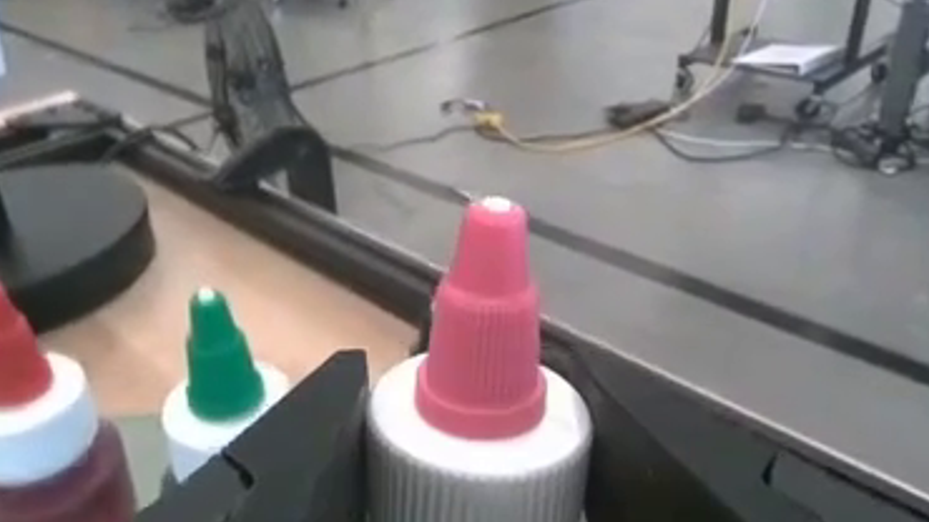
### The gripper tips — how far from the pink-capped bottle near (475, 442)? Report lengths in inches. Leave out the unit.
0.8

